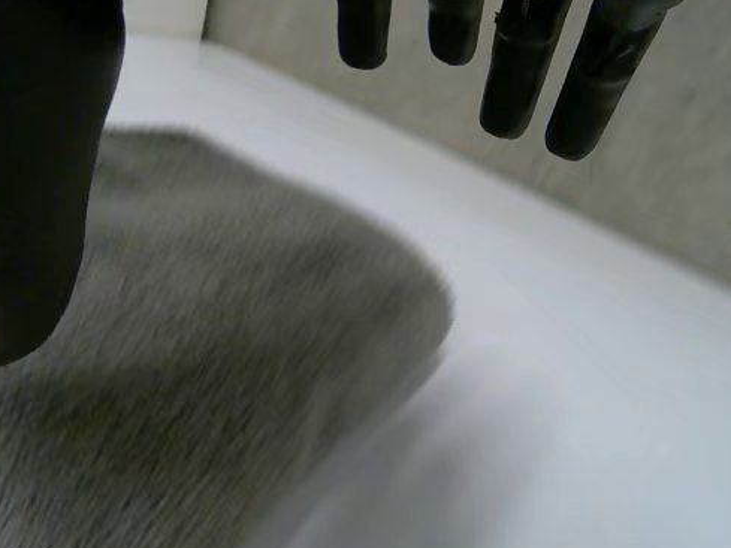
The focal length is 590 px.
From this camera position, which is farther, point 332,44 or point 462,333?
point 332,44

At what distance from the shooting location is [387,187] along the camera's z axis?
562 mm

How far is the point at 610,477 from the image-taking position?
10.48 inches

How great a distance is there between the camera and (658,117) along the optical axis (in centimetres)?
59.1

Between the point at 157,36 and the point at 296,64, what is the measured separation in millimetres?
209

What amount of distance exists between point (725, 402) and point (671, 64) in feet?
1.161

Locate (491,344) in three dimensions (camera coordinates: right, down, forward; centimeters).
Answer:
(7.2, 4.0, 34.3)

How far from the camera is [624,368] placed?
0.369 m

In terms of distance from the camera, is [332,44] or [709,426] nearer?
[709,426]

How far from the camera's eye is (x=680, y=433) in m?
0.318

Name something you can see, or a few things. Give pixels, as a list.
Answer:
- towel (162, 417)

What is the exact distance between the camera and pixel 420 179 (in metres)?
0.606

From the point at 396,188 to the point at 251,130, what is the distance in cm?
16.8

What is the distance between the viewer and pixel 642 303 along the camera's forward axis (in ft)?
1.588

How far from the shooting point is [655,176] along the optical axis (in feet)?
1.982

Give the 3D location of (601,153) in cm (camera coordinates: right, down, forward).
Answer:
(24.6, -12.6, 62.6)

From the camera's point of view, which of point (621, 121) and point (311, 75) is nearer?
point (621, 121)

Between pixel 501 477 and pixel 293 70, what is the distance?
2.342 feet
